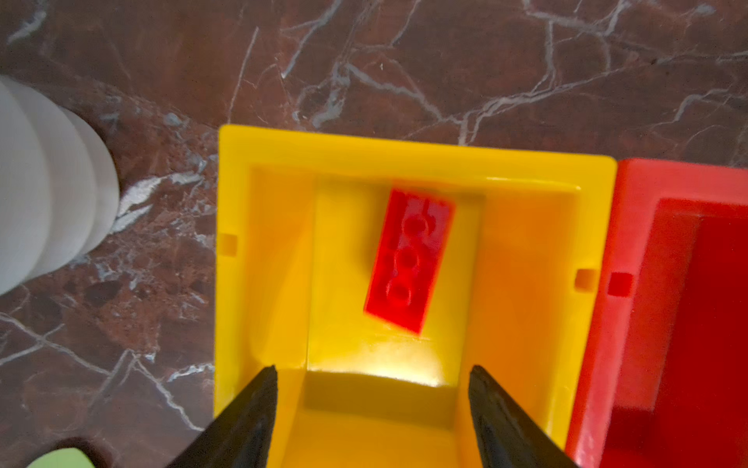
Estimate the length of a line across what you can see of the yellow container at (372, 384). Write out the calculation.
Actual size ≈ 12.0 cm
Edge pixels: (216, 293), (588, 324)
Size in pixels = √((588 − 216)² + (324 − 293)²) = 373 px
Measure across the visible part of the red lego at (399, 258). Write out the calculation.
Actual size ≈ 3.1 cm
Edge pixels: (377, 253), (438, 267)
Size in pixels = √((438 − 377)² + (267 − 253)²) = 63 px
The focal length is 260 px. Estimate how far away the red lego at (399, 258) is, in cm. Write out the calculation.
Distance from the camera = focal length × actual size ÷ size in pixels = 260 × 3.1 ÷ 63 = 12.8 cm
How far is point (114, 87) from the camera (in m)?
0.158
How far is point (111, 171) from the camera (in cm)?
15.9
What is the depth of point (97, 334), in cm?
18.0
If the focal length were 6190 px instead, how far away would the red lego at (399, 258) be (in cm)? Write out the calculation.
Distance from the camera = focal length × actual size ÷ size in pixels = 6190 × 3.1 ÷ 63 = 304.6 cm
